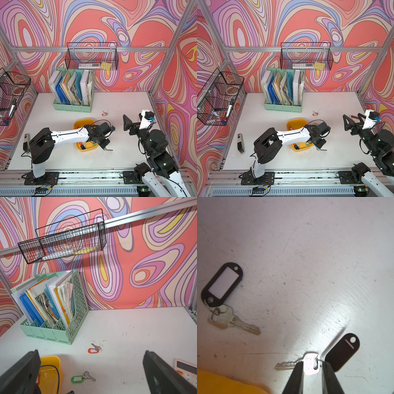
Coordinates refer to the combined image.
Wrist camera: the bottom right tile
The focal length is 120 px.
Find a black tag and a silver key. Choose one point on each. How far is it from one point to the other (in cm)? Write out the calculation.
Black tag: pixel (343, 351), depth ~ 15.2 cm
Silver key: pixel (311, 363), depth ~ 14.5 cm
Offset across the image ~ 4.1 cm
Depth offset = 15.2 - 14.5 = 0.7 cm
Total distance = sqrt(offset across the image**2 + depth offset**2) = sqrt(4.1**2 + 0.7**2) = 4.2 cm
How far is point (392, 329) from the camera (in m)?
0.163
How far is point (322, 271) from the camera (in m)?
0.141
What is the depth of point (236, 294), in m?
0.126
